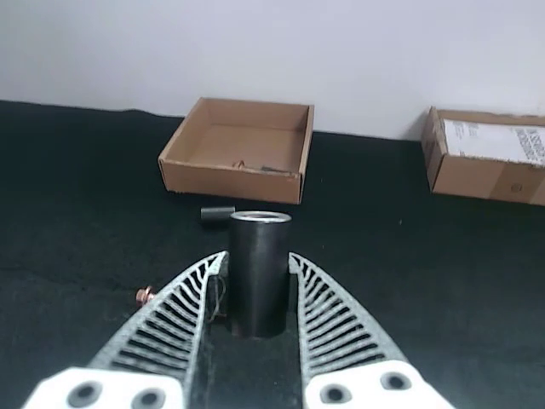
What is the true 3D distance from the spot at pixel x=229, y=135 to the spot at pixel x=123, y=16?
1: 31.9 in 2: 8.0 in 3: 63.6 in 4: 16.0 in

2

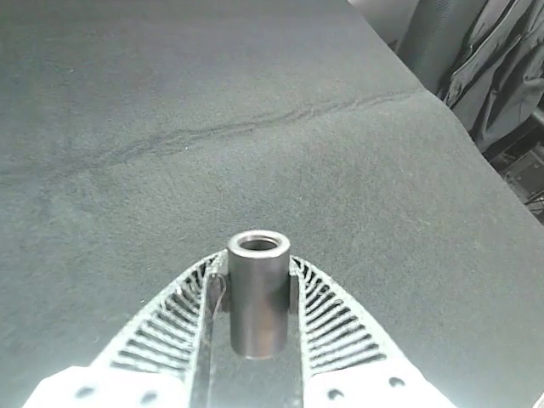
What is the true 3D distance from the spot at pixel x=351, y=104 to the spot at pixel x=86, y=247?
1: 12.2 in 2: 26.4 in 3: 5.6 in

1

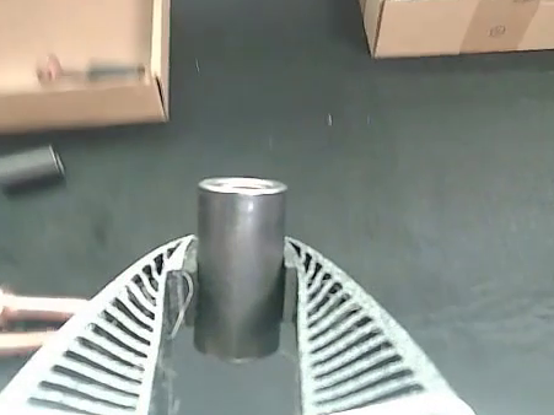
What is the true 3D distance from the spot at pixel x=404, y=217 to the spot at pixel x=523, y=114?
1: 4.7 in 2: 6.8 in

1

